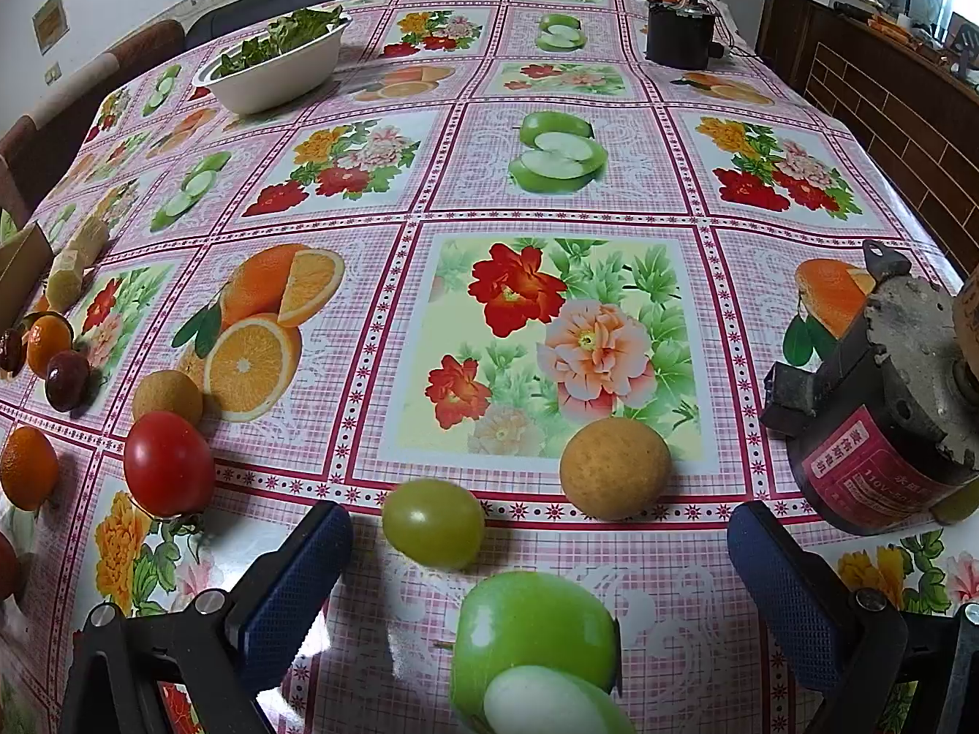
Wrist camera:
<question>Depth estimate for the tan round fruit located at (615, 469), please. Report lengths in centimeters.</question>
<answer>10.2</answer>
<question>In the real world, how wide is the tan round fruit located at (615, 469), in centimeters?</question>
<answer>2.6</answer>
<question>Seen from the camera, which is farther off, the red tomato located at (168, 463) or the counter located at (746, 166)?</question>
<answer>counter</answer>
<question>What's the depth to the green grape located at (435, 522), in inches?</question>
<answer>3.8</answer>
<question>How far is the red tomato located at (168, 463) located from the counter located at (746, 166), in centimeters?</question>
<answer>27.6</answer>
